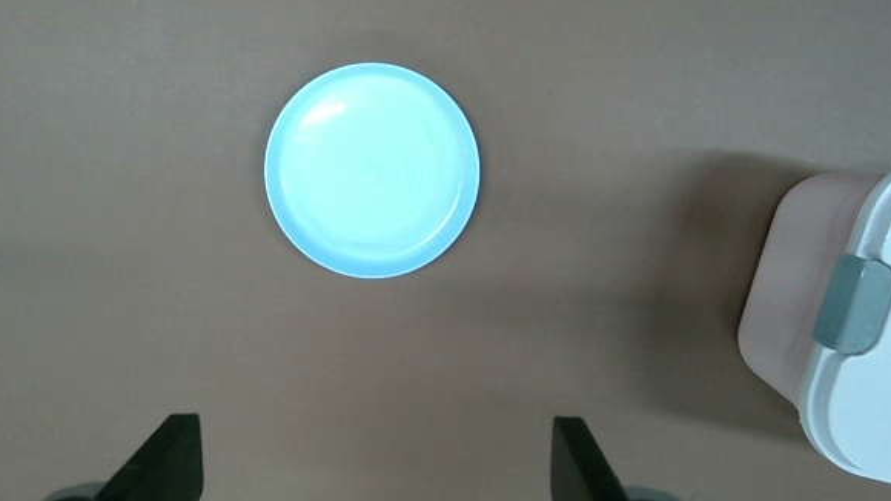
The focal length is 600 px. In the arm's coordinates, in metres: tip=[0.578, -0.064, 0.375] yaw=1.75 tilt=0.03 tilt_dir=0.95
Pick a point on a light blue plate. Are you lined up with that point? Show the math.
Light blue plate: at (372, 160)
Spot straight below the gripper: (392, 247)
Gap right in the image ≈ -0.016 m
Gap up in the image ≈ 0.077 m
Image right, in the arm's axes = (cos(yaw), sin(yaw)) = (cos(1.75), sin(1.75)) = (-0.178, 0.984)
Image up, in the arm's axes = (-sin(yaw), cos(yaw)) = (-0.984, -0.178)
Move = gap right * image right + gap up * image up = -0.016 * (-0.178, 0.984) + 0.077 * (-0.984, -0.178) = (-0.073, -0.029) m
New position = tip + move = (0.578, -0.064) + (-0.073, -0.029) = (0.505, -0.093) m
Length of the move = sqrt((-0.073)^2 + (-0.029)^2) = 0.079 m
Lined up (within 0.02 m)? 0.079 >= 0.02, so no
